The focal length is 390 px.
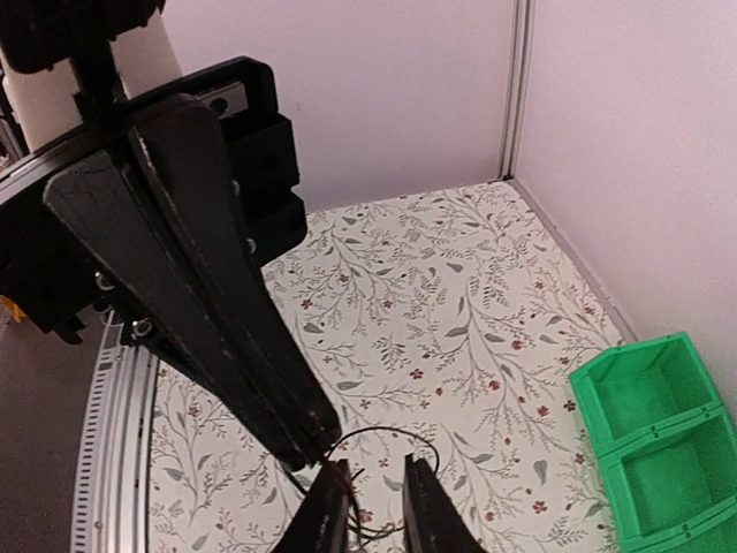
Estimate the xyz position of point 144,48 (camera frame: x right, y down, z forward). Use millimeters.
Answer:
(-65, -65, 87)

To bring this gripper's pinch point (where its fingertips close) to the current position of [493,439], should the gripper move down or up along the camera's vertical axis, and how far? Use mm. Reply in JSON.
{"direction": "down", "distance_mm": 149}

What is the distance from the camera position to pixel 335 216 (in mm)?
757

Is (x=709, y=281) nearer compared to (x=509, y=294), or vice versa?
(x=709, y=281)

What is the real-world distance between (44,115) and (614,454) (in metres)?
0.52

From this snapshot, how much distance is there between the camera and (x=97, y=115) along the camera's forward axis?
0.08 m

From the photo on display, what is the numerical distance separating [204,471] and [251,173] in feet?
1.47

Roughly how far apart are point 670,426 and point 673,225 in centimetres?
26.0

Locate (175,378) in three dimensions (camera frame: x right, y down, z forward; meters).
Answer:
(-0.290, 0.156, 0.524)

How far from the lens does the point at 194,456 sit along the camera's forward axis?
0.44 m

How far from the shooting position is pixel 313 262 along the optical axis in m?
0.67

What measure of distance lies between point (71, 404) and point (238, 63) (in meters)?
0.65

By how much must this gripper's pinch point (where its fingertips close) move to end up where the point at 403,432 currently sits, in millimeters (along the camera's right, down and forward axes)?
(40, 141, 359)

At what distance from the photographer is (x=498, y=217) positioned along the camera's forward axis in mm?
723

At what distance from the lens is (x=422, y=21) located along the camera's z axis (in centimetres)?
59.6

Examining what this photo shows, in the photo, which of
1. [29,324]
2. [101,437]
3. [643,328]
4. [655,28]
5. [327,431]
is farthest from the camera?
[29,324]

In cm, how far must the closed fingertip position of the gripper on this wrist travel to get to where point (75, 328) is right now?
10.8

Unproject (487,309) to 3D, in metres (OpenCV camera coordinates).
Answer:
(0.178, 0.053, 0.575)

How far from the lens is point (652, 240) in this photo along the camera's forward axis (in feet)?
1.51

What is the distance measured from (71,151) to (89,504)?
55.4 centimetres

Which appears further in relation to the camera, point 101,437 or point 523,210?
point 523,210

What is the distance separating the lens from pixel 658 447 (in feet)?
1.18

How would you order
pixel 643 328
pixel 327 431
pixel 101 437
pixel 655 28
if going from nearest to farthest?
pixel 327 431
pixel 655 28
pixel 101 437
pixel 643 328

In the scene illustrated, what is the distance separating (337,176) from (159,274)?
29.86 inches

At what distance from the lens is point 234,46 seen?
0.57 meters

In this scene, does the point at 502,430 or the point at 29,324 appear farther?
the point at 29,324

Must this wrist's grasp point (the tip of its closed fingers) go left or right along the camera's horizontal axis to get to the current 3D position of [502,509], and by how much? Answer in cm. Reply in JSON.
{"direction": "right", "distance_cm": 14.9}
